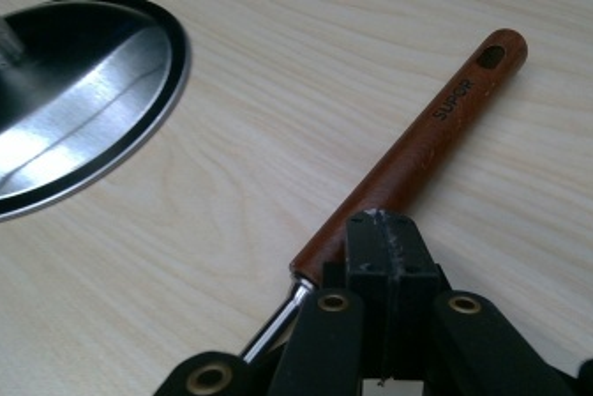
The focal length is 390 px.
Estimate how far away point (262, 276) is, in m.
0.122
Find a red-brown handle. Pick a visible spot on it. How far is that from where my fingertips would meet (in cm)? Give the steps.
Where the fingertips would meet: pixel (368, 234), depth ≈ 11.2 cm
Red-brown handle: pixel (389, 188), depth ≈ 10.1 cm
Ahead = object depth - fingertip depth = 10.1 - 11.2 = -1.1 cm
Right of the fingertips ≈ 0.4 cm
Down from the fingertips ≈ -1.3 cm
Distance = √(ahead² + right² + down²) = √((-1.1)² + 0.4² + (-1.3)²) = 1.7 cm
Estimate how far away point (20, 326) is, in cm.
12.1
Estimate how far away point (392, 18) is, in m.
0.181
